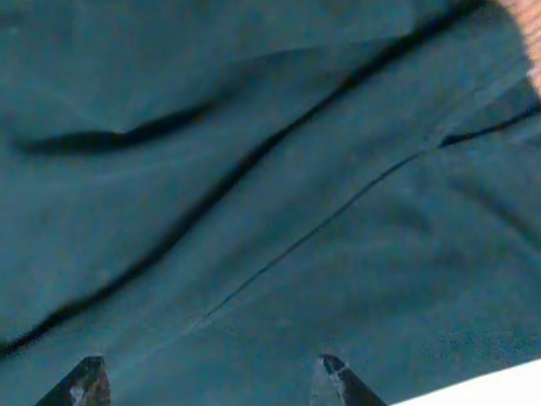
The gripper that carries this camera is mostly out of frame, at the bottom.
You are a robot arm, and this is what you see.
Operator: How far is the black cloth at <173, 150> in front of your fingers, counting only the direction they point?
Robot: 0.170 meters
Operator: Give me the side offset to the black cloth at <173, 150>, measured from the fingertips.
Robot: left by 0.019 meters
